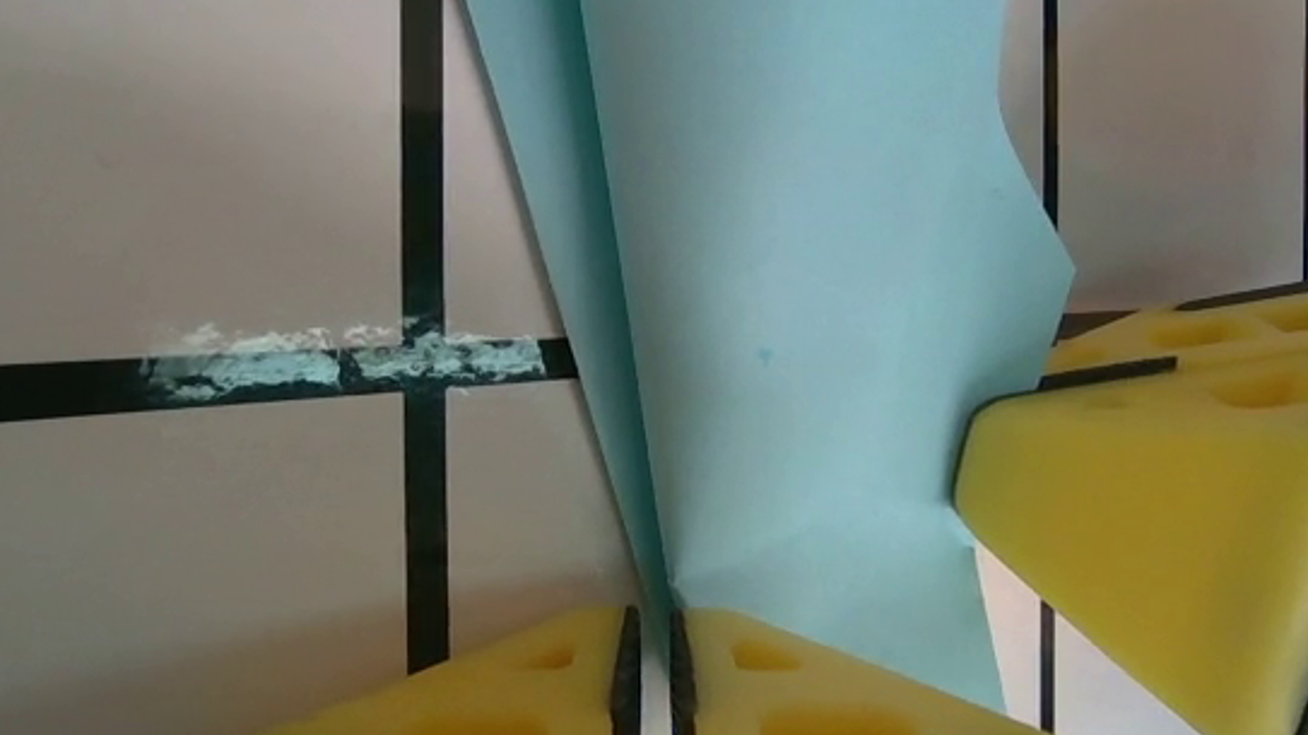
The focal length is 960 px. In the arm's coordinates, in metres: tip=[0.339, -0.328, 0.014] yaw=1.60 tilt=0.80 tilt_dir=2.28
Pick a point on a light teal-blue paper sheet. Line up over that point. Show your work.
Light teal-blue paper sheet: at (800, 442)
Where the gripper would land: (632, 640)
Offset right in the picture ≈ 0.016 m
Offset up in the picture ≈ 0.021 m
Picture right, in the arm's axes = (cos(yaw), sin(yaw)) = (cos(1.60), sin(1.60)) = (-0.029, 1.000)
Picture up, in the arm's axes = (-sin(yaw), cos(yaw)) = (-1.000, -0.029)
Move = offset right × picture right + offset up × picture up = 0.016 × (-0.029, 1.000) + 0.021 × (-1.000, -0.029) = (-0.021, 0.015) m
Goal = tip + move = (0.339, -0.328) + (-0.021, 0.015) = (0.318, -0.313) m
Distance to move = √((-0.021)² + 0.015²) = 0.026 m
Already lined up (within 0.02 m)? 0.026 ≥ 0.02, so no
